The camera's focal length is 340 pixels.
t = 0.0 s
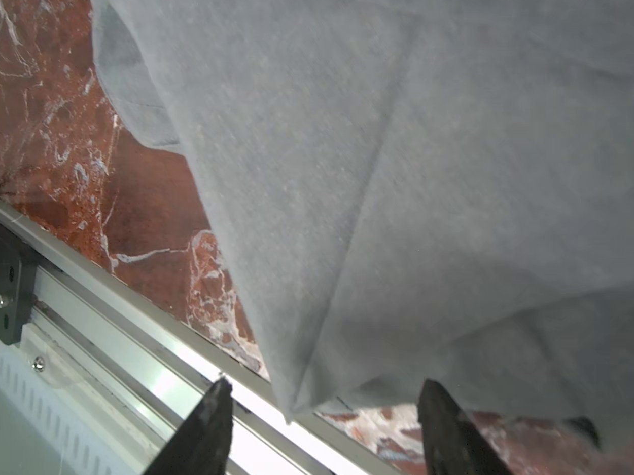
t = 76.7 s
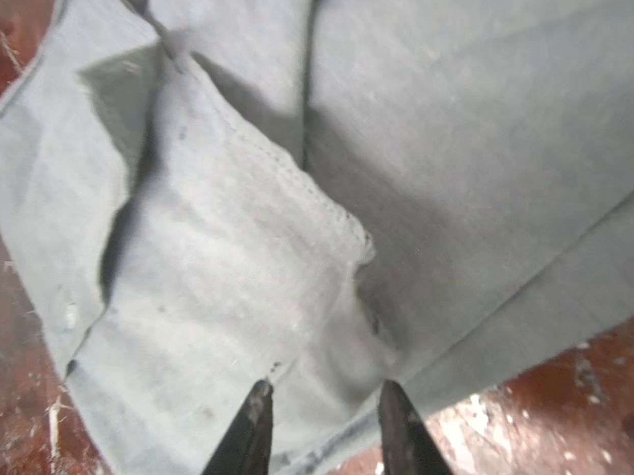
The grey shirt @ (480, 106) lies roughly 90 millimeters from the fingertips.
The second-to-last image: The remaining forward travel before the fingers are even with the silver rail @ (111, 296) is 103 millimeters.
